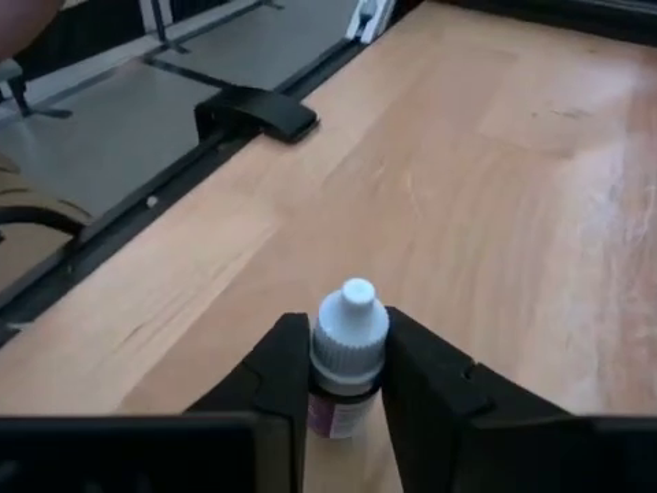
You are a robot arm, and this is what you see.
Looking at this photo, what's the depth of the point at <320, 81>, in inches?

I'd say 10.2 in.

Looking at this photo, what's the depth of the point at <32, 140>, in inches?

I'd say 64.0 in.

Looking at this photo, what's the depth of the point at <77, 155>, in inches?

I'd say 62.0 in.

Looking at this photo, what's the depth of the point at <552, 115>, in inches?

I'd say 9.7 in.

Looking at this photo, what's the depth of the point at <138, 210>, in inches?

I'd say 6.8 in.

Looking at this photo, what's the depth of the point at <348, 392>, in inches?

I'd say 3.7 in.

